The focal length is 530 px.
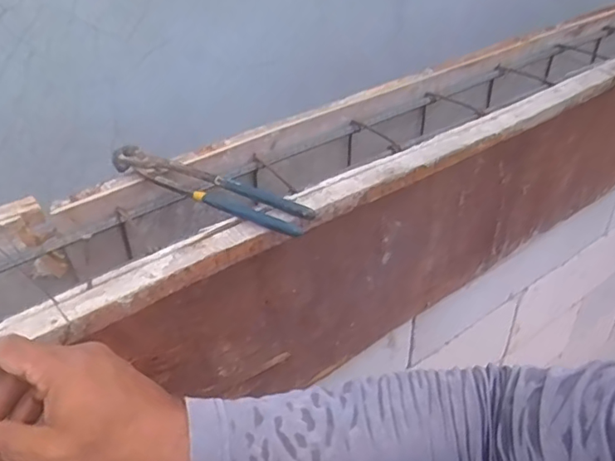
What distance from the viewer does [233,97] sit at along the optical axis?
56.13 inches

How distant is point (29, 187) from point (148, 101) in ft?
1.054

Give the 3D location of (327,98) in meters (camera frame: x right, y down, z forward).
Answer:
(0.066, -0.429, 1.730)

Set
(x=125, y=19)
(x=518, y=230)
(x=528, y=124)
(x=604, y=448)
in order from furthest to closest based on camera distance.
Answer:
(x=125, y=19) → (x=518, y=230) → (x=528, y=124) → (x=604, y=448)

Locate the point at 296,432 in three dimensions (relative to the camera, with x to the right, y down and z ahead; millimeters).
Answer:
(-7, 137, 364)

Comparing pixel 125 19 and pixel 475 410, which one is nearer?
pixel 475 410

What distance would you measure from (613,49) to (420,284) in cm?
53.7

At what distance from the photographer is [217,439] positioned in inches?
13.71

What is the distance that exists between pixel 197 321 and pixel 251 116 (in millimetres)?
1042

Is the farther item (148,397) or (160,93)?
(160,93)

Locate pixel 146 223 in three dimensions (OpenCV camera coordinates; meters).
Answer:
(-0.175, -0.008, 0.595)

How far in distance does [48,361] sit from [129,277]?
0.402 feet

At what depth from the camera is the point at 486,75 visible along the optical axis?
31.14 inches

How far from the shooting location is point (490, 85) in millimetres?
799

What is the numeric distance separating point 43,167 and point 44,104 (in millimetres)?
140

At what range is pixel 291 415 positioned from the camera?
371mm

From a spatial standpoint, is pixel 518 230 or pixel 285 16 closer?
pixel 518 230

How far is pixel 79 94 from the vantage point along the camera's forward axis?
1169mm

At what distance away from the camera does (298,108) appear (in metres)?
1.615

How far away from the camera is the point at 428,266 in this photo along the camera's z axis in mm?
754

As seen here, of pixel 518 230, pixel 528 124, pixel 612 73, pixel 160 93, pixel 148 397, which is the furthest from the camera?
pixel 160 93

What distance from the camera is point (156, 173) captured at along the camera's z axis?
55.3 centimetres

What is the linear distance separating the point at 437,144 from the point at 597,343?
4.511 feet
